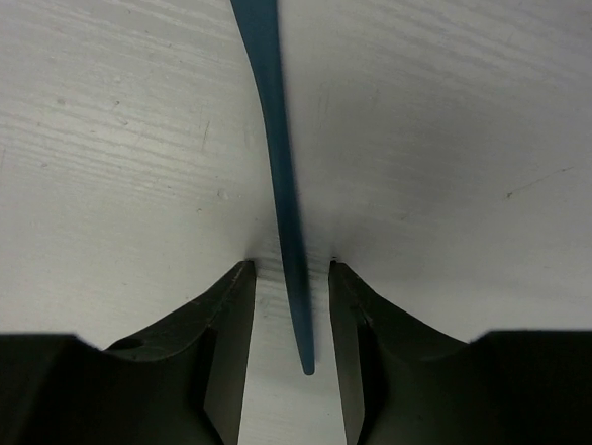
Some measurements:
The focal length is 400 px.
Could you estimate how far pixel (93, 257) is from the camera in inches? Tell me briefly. Pixel (93, 257) appears at a camera distance of 5.8 inches.
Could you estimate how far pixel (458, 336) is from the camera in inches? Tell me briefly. Pixel (458, 336) appears at a camera distance of 6.5 inches.
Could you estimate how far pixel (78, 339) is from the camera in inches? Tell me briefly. Pixel (78, 339) appears at a camera distance of 1.5 inches.
